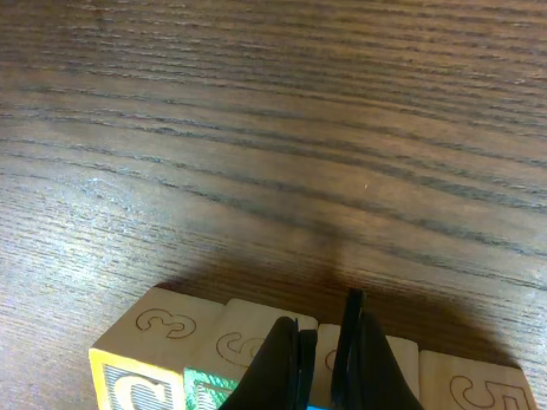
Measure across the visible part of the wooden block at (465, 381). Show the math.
Physical size ≈ 3.0 cm
Edge pixels: (421, 381), (526, 381)
Size in the image = 526 - 421 = 105 px
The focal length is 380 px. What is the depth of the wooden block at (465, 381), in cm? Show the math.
Depth = focal length × physical size / size in the image = 380 × 3.0 / 105 = 10.9 cm
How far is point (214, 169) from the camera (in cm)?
10.9
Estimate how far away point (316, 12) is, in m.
0.09
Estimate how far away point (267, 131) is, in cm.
10.1
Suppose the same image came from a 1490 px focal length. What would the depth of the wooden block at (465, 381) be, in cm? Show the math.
Depth = focal length × physical size / size in the image = 1490 × 3.0 / 105 = 42.6 cm
